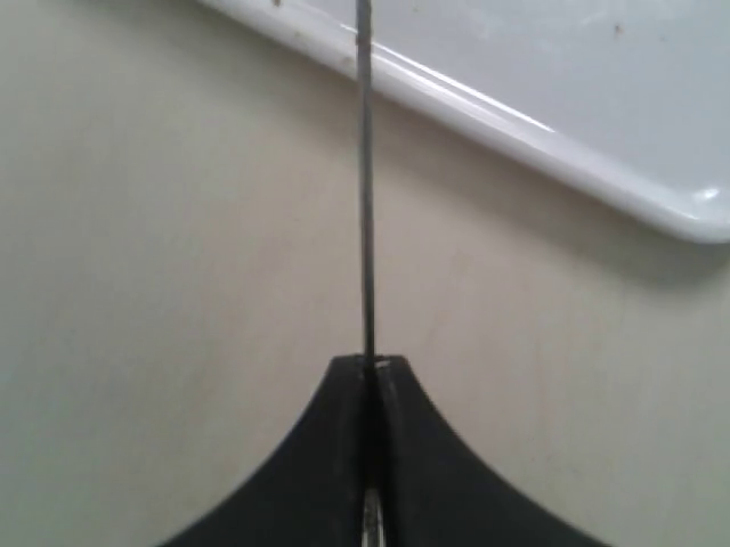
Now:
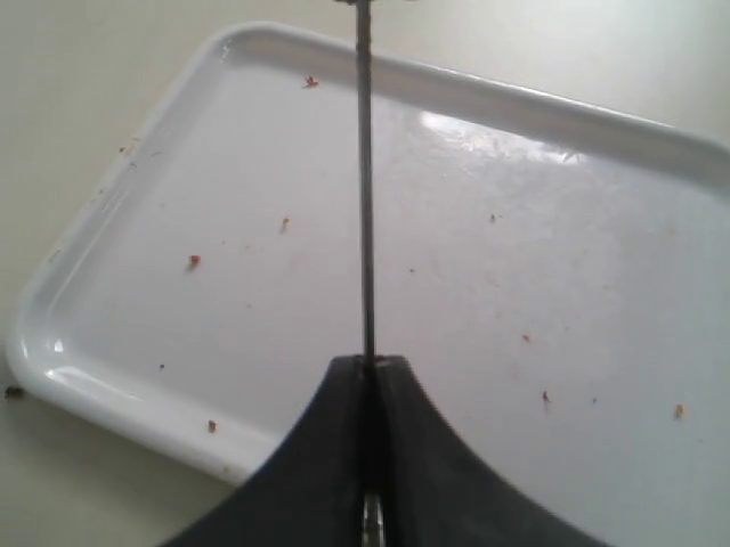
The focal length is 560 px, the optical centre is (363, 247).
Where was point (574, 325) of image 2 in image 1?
out of view
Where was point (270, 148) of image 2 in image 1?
out of view
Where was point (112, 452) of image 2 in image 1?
[160, 16]
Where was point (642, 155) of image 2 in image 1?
out of view
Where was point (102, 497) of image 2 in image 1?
[152, 56]
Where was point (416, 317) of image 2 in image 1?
out of view
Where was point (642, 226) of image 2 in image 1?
out of view
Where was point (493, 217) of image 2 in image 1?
out of view
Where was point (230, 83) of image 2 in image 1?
out of view
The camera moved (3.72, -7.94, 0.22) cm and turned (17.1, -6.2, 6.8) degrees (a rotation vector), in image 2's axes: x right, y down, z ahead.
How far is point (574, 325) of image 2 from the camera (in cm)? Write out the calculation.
Same point in image 1: out of view, so can't triangulate
Depth by eye ≈ 20.7 cm
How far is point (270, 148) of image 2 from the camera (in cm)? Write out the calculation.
Same point in image 1: out of view, so can't triangulate
Depth by eye ≈ 25.0 cm
